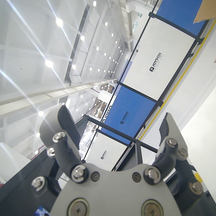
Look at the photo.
[request] Could you estimate how far the ceiling lights at x=59, y=21 is from the camera, in meters?
[reply] 6.09 m
[request] What's the camera's distance to the spot at pixel x=51, y=74, in meters?
[reply] 7.85 m
[request] In this photo, does the spot at pixel x=123, y=107 lie less than 6 m from the point the shot was taken from?
[reply] yes
[request] Is the spot at pixel x=34, y=101 more in the foreground than the spot at pixel x=125, y=83?
[reply] no
[request] What's nearer the camera in this picture, the spot at pixel x=44, y=14 or the spot at pixel x=44, y=80?
[reply] the spot at pixel x=44, y=14
[request] Determine whether the spot at pixel x=67, y=44 is positioned at a distance of less than 5.4 m from the camera.
[reply] no
